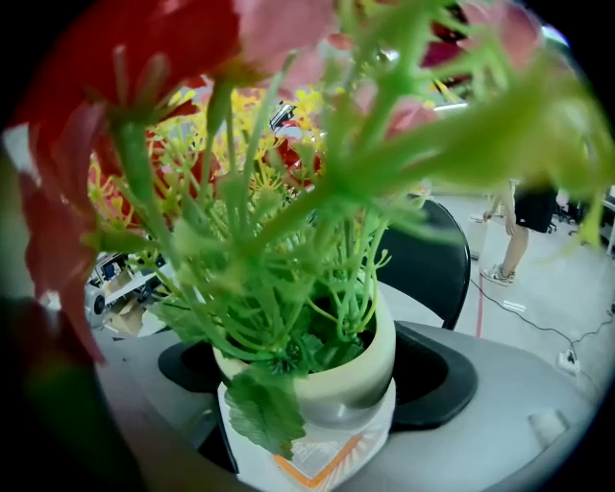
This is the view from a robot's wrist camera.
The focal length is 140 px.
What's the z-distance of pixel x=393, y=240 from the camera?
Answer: ~24.7 cm
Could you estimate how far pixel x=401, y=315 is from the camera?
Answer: ~20.1 cm
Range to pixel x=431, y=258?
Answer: ~19.0 cm
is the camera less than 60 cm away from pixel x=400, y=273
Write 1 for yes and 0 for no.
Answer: 1
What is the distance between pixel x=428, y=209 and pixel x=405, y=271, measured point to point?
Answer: ~11.5 cm
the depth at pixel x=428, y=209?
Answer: ~19.9 cm
